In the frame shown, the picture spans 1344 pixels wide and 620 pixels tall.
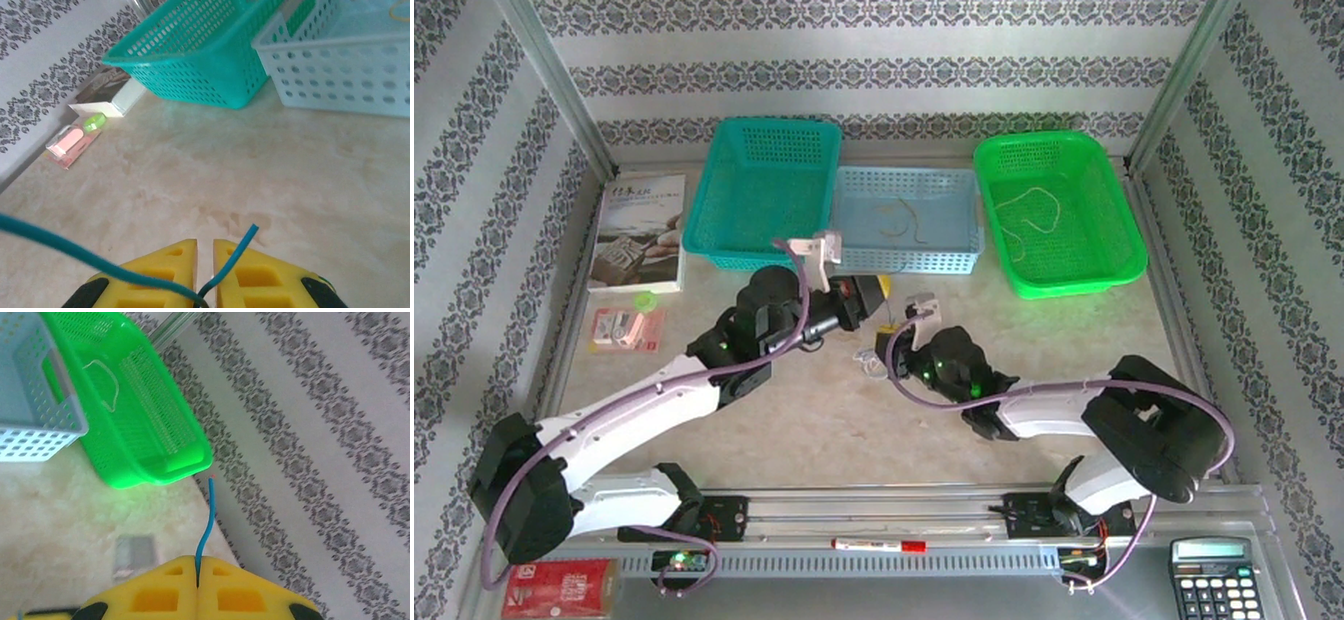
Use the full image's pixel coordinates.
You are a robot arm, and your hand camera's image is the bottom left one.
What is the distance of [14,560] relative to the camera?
0.991ft

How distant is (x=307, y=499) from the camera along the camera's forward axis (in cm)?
65.5

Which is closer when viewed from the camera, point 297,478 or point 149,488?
point 149,488

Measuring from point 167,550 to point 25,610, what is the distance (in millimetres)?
240

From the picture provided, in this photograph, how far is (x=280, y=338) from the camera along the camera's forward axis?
0.658 m

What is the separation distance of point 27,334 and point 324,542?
67.1cm

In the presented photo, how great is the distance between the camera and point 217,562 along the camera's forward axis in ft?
0.285

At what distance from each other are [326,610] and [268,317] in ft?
2.188

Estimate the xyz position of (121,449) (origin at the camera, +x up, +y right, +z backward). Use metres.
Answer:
(0.023, -0.110, -0.383)

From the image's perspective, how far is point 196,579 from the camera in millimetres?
75

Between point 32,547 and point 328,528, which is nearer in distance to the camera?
point 32,547

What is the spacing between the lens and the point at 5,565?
0.960 ft

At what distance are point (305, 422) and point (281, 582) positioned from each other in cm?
37.4

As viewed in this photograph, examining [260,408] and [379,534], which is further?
[260,408]

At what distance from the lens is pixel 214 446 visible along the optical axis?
751mm

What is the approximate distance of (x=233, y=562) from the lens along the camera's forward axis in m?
0.650

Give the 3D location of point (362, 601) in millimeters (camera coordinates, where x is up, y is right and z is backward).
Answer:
(-282, 328, -618)
